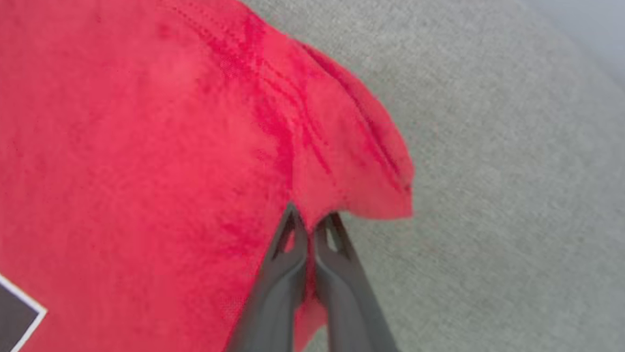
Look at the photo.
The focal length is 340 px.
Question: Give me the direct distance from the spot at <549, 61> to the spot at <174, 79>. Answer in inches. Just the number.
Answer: 7.2

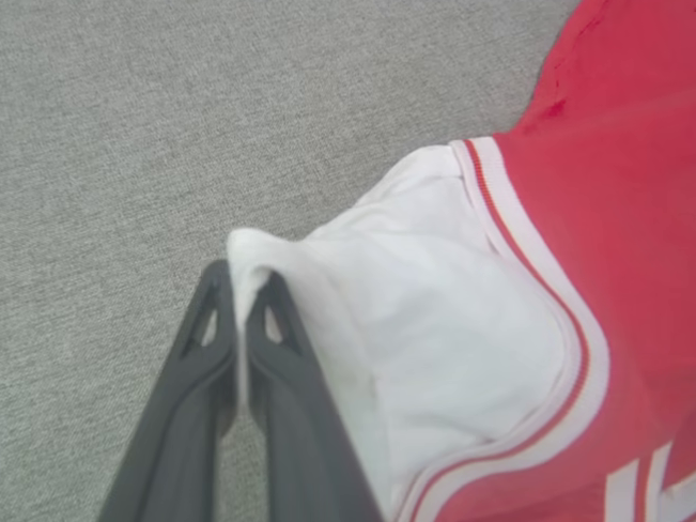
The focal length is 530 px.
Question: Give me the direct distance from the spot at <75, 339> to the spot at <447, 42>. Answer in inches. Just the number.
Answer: 7.9

